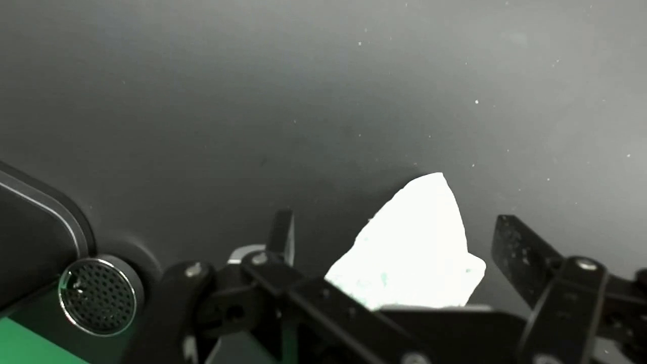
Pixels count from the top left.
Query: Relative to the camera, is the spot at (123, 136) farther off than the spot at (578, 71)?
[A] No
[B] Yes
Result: [B] Yes
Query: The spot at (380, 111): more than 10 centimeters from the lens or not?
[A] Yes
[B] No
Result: [A] Yes
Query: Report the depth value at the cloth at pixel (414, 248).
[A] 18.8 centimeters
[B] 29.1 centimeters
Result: [B] 29.1 centimeters
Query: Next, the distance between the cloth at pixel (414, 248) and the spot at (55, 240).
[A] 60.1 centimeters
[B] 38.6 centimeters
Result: [B] 38.6 centimeters
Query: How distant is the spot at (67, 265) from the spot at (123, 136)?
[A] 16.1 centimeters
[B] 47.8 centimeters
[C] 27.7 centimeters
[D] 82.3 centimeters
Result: [A] 16.1 centimeters
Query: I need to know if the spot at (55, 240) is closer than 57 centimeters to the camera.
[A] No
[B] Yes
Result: [B] Yes
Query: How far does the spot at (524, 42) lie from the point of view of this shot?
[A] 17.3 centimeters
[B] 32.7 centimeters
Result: [B] 32.7 centimeters
